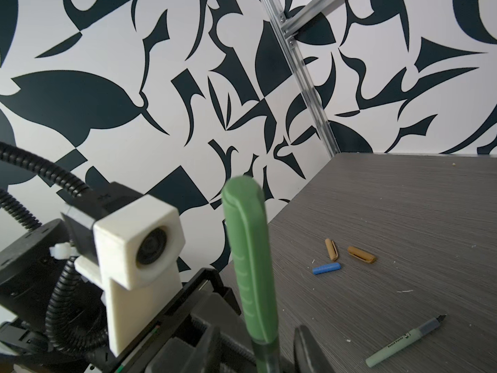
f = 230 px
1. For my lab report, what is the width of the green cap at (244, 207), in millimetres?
I'd say 12 mm.
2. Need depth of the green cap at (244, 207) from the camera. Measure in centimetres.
Depth: 6.4 cm.
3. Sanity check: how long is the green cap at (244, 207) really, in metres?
Around 0.059 m long.
